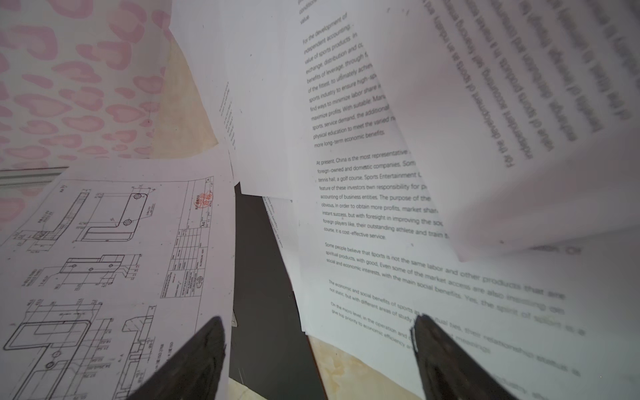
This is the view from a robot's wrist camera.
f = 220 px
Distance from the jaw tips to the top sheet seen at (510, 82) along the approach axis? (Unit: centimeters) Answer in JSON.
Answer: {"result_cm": 4.4}
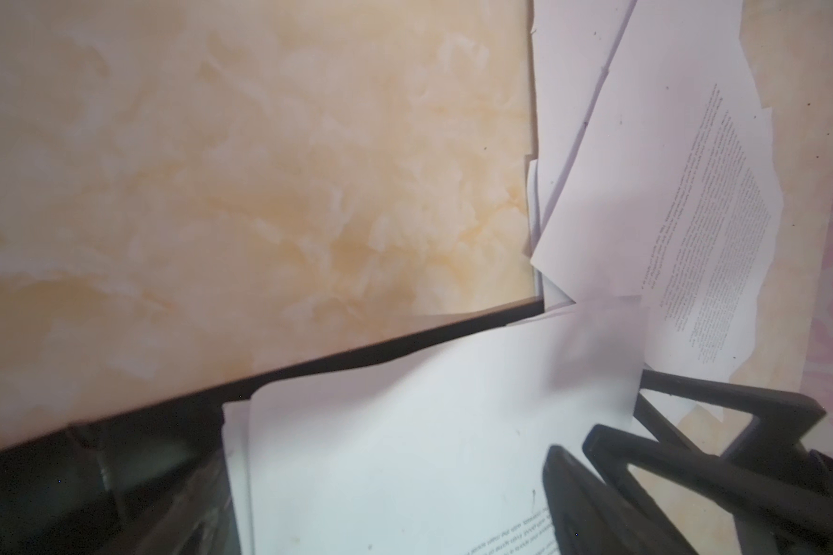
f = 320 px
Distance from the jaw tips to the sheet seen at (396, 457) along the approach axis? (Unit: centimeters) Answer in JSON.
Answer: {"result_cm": 1.8}
